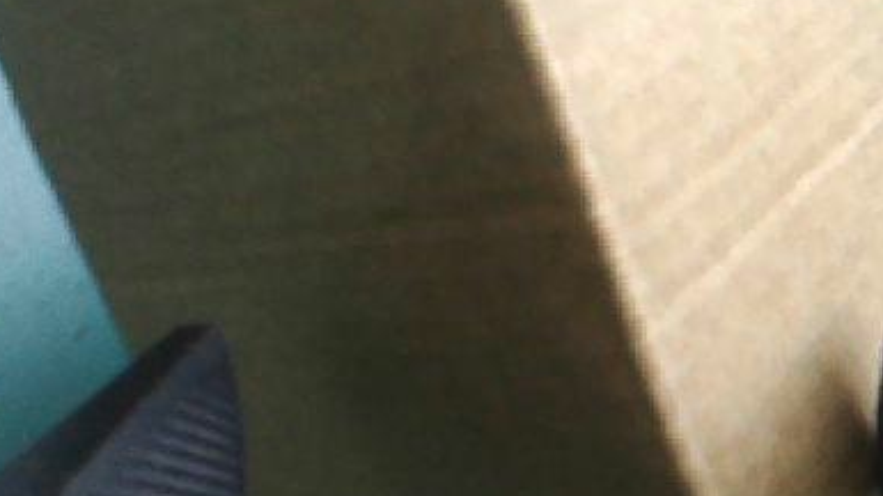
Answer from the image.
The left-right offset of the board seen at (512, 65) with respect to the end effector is 0.004 meters to the left.
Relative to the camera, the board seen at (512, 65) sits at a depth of 0.092 meters.
